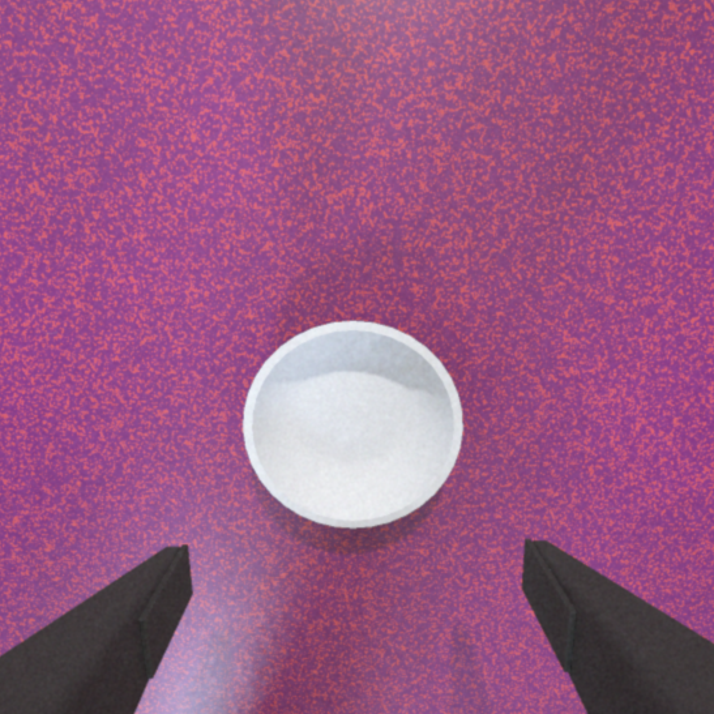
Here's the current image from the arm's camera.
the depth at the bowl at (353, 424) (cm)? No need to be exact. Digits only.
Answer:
18
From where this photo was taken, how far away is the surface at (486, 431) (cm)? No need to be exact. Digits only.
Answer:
18
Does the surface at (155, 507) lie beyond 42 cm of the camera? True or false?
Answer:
false
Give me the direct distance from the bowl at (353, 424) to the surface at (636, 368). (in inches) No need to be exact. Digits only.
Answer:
4
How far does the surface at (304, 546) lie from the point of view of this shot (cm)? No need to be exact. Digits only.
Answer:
19
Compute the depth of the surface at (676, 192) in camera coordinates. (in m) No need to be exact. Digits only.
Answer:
0.16
